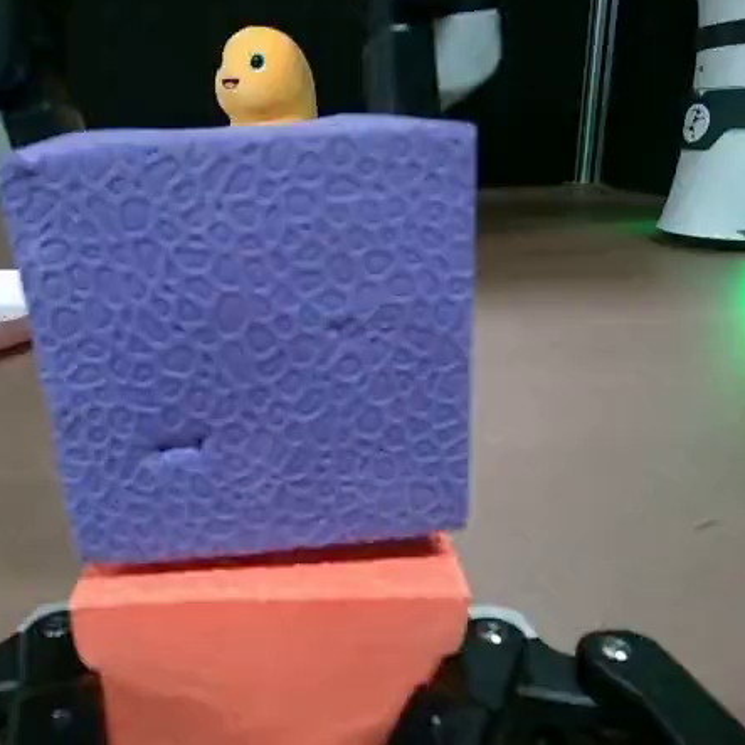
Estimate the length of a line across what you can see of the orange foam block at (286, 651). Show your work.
Real span ≈ 5.3 cm
Endpoints: (97, 671), (461, 634)
Span in pixels = √((461 - 97)² + (671 - 634)²) = 366 px
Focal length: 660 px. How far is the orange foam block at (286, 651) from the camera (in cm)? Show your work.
Depth = focal length × real span / span in pixels = 660 × 5.3 / 366 = 9.6 cm
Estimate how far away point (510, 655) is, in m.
0.098
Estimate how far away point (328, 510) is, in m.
0.091
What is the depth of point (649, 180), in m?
1.132
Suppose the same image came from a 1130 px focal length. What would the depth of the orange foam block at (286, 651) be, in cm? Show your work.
Depth = focal length × real span / span in pixels = 1130 × 5.3 / 366 = 16.4 cm
